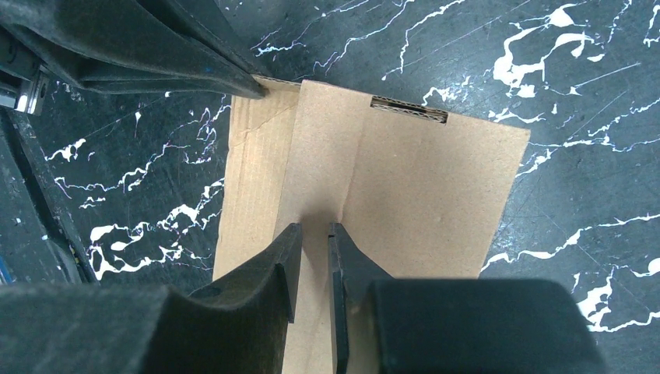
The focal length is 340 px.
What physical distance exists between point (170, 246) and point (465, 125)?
0.209 meters

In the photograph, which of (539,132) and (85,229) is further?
(85,229)

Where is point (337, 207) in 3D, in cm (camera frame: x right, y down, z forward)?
(0.3, 0.7, 14.8)

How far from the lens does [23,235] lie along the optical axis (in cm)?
28.1

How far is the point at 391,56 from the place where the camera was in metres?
0.177

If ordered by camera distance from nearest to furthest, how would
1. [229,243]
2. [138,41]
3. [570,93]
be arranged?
1. [138,41]
2. [570,93]
3. [229,243]

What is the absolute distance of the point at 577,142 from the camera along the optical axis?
16.1 centimetres

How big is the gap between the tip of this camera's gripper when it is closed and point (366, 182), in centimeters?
3.2

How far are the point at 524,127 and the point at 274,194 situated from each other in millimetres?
141

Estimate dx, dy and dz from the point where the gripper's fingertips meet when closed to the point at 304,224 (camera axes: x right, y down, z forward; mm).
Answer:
(-4, -2, 3)

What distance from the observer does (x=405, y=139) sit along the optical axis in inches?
5.31

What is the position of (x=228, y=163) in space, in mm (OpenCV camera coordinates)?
(-64, -17, 213)

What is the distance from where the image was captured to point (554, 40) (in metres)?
0.156

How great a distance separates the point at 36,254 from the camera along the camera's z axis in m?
0.281

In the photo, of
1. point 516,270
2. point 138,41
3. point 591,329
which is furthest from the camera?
point 516,270

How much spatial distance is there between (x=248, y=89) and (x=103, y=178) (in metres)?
0.157

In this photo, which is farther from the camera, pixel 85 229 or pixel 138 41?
pixel 85 229

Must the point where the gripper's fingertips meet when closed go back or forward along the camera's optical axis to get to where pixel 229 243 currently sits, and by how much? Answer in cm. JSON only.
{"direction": "forward", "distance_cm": 7.4}

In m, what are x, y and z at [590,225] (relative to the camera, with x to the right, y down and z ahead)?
(0.129, 0.017, 0.166)

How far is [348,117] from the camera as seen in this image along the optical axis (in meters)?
0.139

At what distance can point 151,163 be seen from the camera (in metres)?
0.230

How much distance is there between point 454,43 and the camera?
16.8 centimetres

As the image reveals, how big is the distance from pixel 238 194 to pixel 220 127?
4.3cm

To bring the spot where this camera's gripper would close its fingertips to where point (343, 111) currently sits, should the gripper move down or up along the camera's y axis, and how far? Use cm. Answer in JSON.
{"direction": "up", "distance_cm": 5.0}

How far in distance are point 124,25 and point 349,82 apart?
116mm

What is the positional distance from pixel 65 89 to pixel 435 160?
261 mm

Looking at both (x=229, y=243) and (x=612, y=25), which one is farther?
(x=229, y=243)
